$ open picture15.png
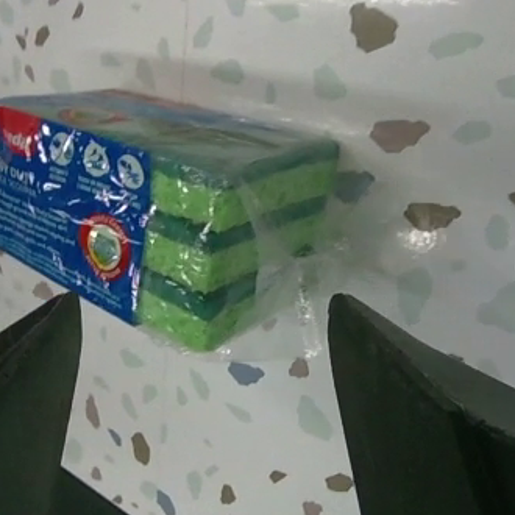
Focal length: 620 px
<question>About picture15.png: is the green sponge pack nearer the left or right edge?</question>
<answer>Left</answer>
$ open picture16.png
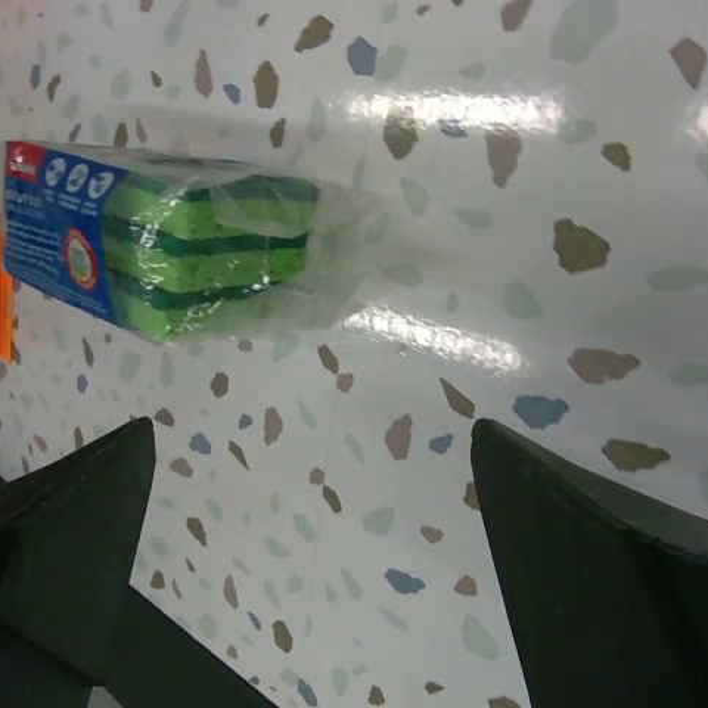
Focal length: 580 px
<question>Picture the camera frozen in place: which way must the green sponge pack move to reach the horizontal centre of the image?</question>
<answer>Right</answer>
